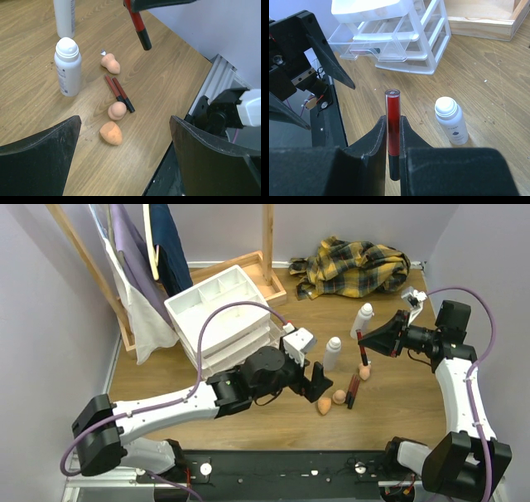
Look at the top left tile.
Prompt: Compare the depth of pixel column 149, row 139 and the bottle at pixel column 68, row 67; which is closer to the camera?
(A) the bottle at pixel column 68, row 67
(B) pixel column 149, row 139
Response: A

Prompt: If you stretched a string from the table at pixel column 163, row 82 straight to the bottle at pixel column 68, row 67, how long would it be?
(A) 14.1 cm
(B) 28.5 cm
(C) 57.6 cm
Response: B

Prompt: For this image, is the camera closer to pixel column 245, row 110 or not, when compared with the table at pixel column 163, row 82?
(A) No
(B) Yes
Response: B

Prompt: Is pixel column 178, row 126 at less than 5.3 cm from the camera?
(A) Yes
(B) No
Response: B

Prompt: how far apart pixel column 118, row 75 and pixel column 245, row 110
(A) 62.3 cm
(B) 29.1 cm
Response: B

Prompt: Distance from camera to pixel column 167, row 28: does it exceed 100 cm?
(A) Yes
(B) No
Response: B

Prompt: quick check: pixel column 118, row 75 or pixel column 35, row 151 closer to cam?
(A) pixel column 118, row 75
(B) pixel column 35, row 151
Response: B

